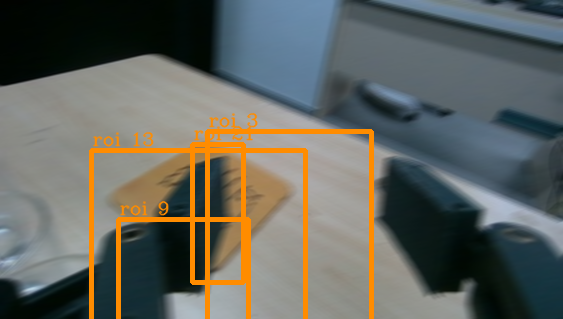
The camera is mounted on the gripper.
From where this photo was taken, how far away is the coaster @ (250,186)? roughly 323 mm
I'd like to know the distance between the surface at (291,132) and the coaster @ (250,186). roughly 141 mm
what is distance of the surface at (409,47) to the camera roughly 1264 mm
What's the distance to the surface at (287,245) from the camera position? roughly 272 mm
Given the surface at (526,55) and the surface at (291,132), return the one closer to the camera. the surface at (291,132)
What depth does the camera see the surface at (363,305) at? roughly 235 mm
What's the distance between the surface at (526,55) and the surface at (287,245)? roughly 1288 mm
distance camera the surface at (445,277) roughly 72 mm
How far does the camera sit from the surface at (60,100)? roughly 416 mm
